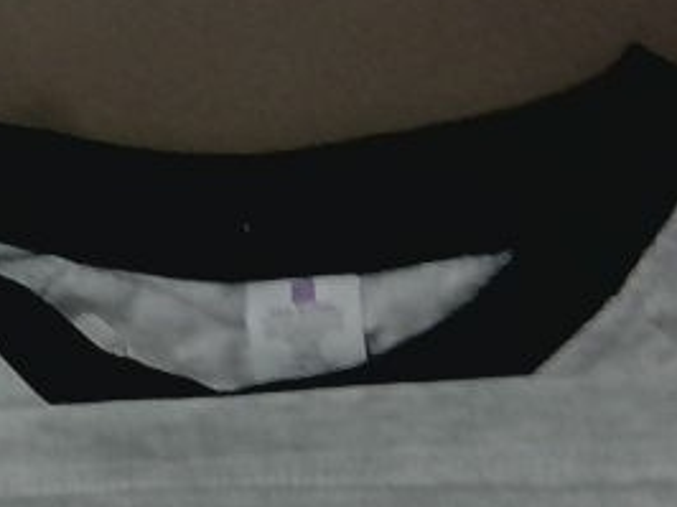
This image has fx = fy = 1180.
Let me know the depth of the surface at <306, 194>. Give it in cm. It's about 26.7 centimetres away.
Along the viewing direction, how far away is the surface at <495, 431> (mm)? The camera is 256 millimetres from the surface at <495, 431>.
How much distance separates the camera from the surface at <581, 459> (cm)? It's about 25.2 centimetres away.
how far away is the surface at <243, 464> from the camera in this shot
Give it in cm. Estimated at 26.7 centimetres.
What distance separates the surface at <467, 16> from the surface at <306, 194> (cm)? Looks like 5.2 centimetres.
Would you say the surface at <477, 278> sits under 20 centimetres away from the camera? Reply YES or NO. NO
